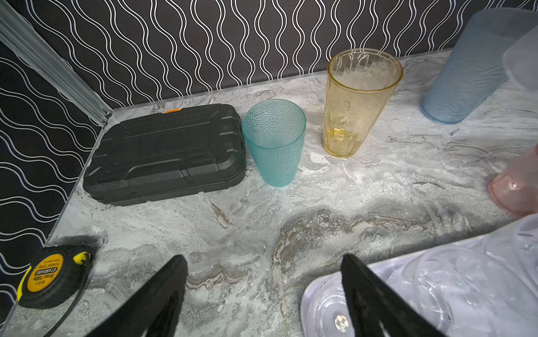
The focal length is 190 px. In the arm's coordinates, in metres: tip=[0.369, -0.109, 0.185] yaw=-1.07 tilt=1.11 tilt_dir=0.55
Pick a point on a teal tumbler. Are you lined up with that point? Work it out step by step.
Teal tumbler: at (275, 120)
Where the gripper would land if lowered straight down: (279, 291)
Error right in the image ≈ 0.008 m, after correcting for the viewing angle (in raw pixels, the point is left of the landing spot)
Error up in the image ≈ 0.184 m
Image right, in the arm's axes = (cos(yaw), sin(yaw)) = (cos(-1.07), sin(-1.07)) = (0.480, -0.877)
Image up, in the arm's axes = (-sin(yaw), cos(yaw)) = (0.877, 0.480)
Move = error right * image right + error up * image up = 0.008 * (0.480, -0.877) + 0.184 * (0.877, 0.480) = (0.165, 0.081) m
New position = tip + move = (0.369, -0.109) + (0.165, 0.081) = (0.534, -0.028) m
Length of the move = sqrt(0.165^2 + 0.081^2) = 0.184 m
Lined up (within 0.02 m)? 0.184 >= 0.02, so no
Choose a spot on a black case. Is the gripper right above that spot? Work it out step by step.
Black case: at (163, 156)
Where the gripper would land if lowered straight down: (279, 291)
Error right in the image ≈ -0.165 m
Error up in the image ≈ 0.160 m
Image right, in the arm's axes = (cos(yaw), sin(yaw)) = (cos(-1.07), sin(-1.07)) = (0.480, -0.877)
Image up, in the arm's axes = (-sin(yaw), cos(yaw)) = (0.877, 0.480)
Move = error right * image right + error up * image up = -0.165 * (0.480, -0.877) + 0.160 * (0.877, 0.480) = (0.061, 0.222) m
New position = tip + move = (0.369, -0.109) + (0.061, 0.222) = (0.430, 0.113) m
Length of the move = sqrt(0.061^2 + 0.222^2) = 0.230 m
Lined up (within 0.02 m)? 0.230 >= 0.02, so no
